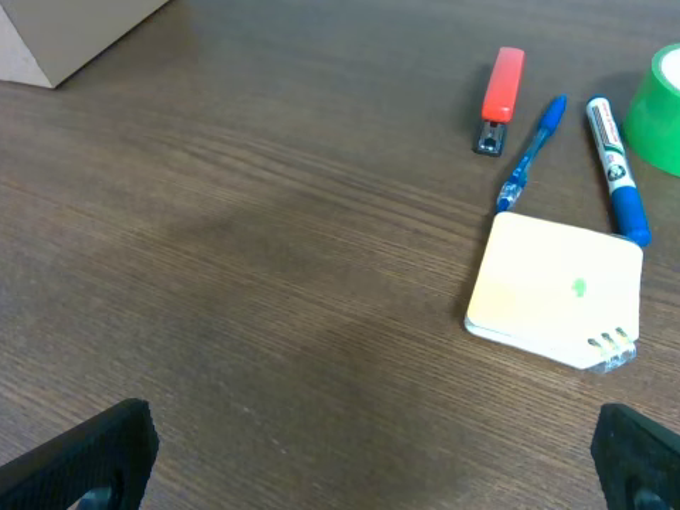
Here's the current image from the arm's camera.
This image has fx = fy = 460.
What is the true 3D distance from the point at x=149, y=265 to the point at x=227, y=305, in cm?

5.6 centimeters.

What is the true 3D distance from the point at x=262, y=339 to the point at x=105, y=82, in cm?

28.8 centimeters.

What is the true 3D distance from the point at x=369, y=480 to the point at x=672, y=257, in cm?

21.0 centimeters.

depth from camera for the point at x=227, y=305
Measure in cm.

25.0 centimeters.

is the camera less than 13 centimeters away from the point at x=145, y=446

Yes.

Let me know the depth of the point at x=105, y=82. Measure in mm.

394 millimeters.

